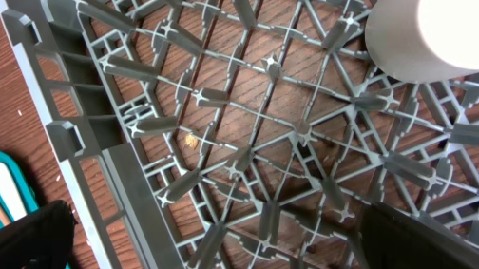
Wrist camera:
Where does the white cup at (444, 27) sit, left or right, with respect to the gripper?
right
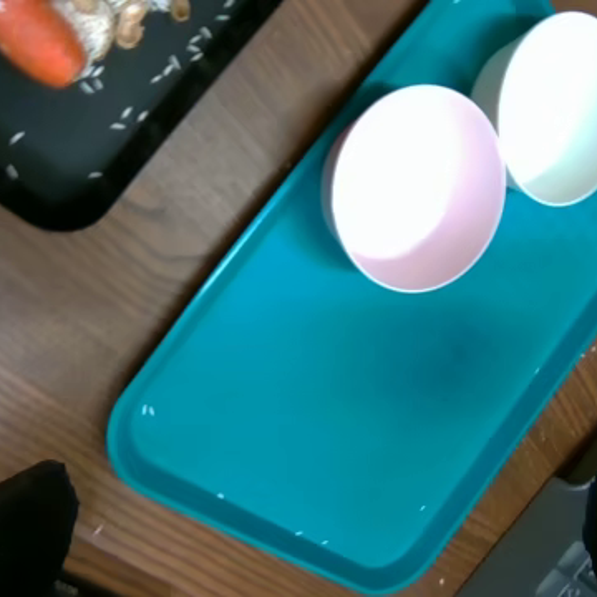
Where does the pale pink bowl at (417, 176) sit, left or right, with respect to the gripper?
right
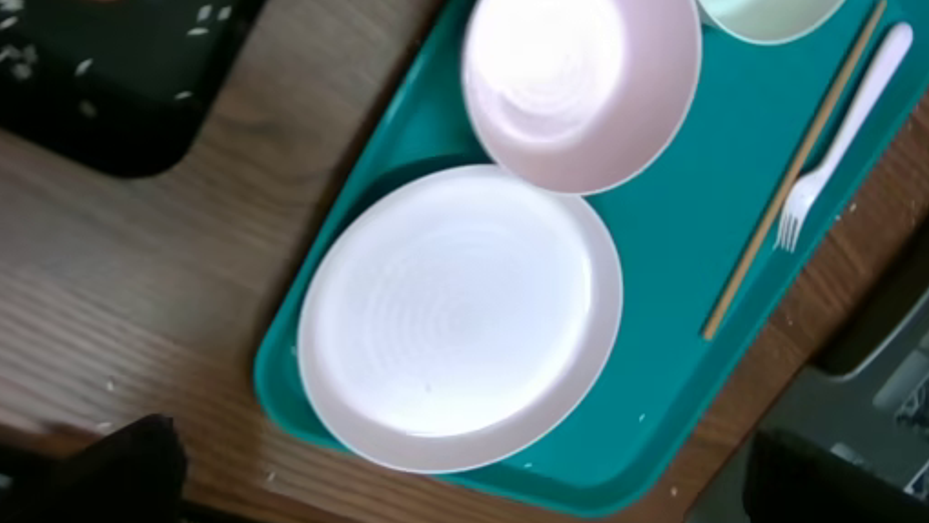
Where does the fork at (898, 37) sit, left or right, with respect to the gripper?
right
